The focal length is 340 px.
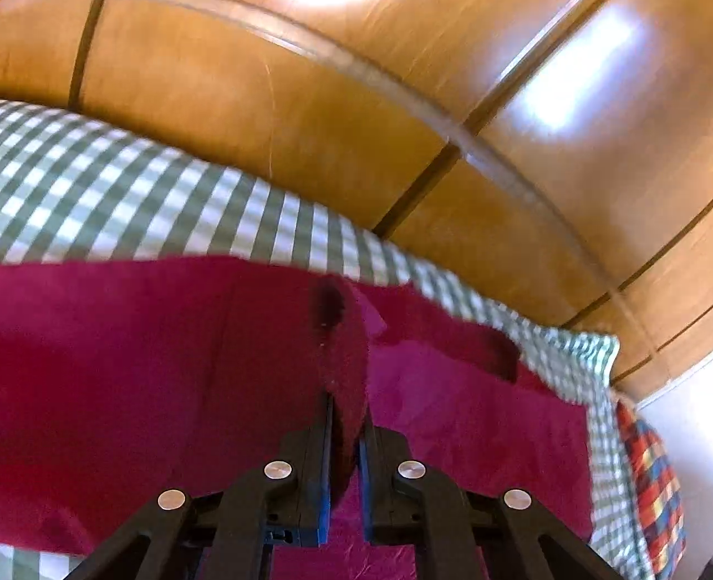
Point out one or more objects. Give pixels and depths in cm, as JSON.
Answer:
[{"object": "dark red garment", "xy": [95, 383], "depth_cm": 11.6}, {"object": "green-and-white checked bedcover", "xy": [67, 194], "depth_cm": 17.8}, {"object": "glossy wooden panelled wall", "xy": [400, 116], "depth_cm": 33.1}]

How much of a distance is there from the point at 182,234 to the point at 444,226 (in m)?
0.319

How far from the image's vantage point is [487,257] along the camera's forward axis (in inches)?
18.53

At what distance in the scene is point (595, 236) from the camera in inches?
16.81

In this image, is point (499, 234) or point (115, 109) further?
point (499, 234)

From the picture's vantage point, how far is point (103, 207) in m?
0.193

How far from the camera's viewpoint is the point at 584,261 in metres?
0.466

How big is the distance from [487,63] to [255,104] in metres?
0.244

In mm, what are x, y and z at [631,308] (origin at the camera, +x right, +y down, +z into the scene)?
(572, 24, 546)

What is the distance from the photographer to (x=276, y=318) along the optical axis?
0.591ft

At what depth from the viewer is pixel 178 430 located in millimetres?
126

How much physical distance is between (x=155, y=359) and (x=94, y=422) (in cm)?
4.3

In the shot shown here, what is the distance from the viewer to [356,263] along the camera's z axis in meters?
0.308

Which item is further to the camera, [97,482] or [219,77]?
[219,77]

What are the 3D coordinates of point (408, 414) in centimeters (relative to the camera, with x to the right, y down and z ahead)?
(3.4, 7.9, 20.6)

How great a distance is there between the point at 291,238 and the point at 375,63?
7.76 inches

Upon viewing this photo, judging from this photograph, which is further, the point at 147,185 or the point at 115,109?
the point at 115,109

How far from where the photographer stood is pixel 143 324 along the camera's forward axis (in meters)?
0.143
